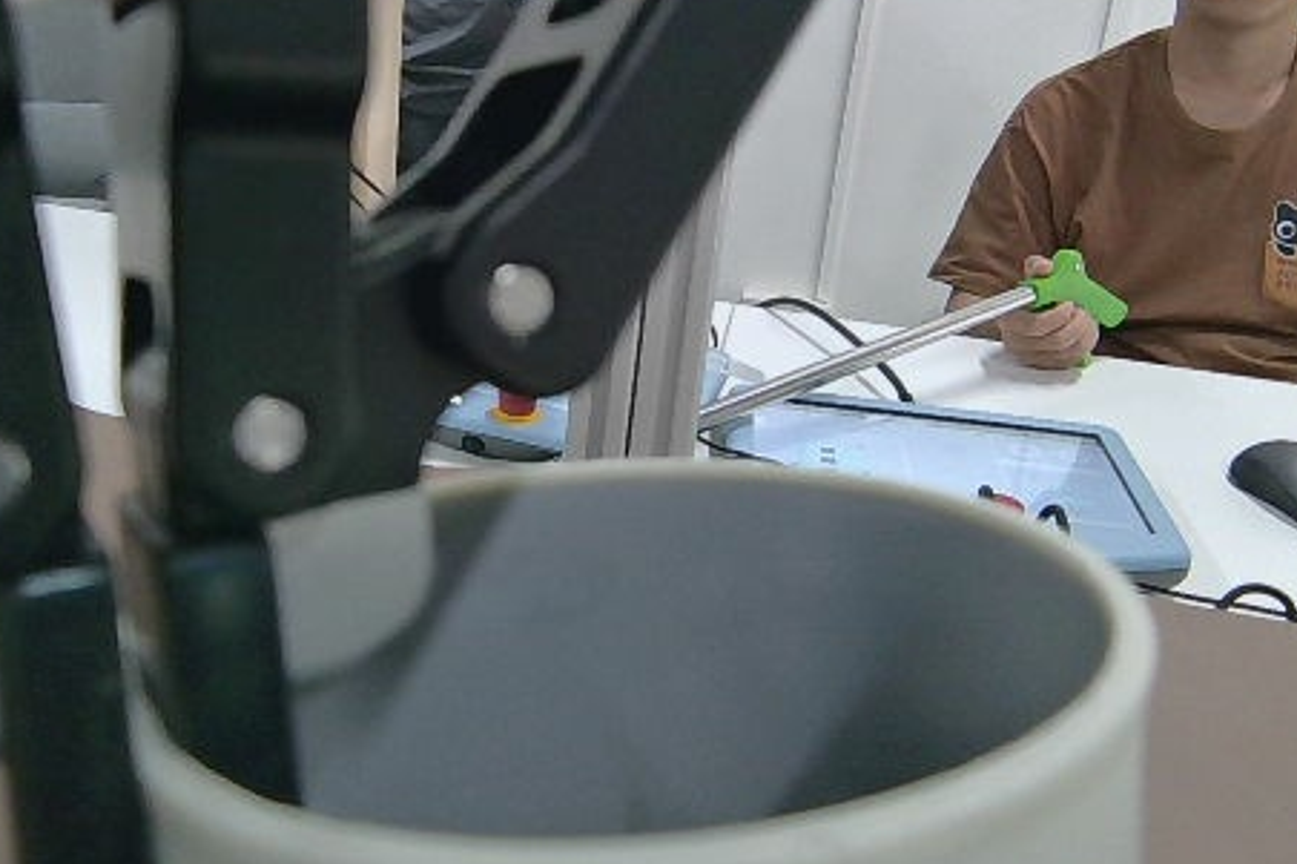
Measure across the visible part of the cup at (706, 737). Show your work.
Actual span ≈ 7.5 cm
Edges: (133, 737), (1140, 737)
Apparent span = 1140 - 133 = 1007 px
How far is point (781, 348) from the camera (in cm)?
124.1
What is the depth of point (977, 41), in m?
2.401
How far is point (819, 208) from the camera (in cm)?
253.3
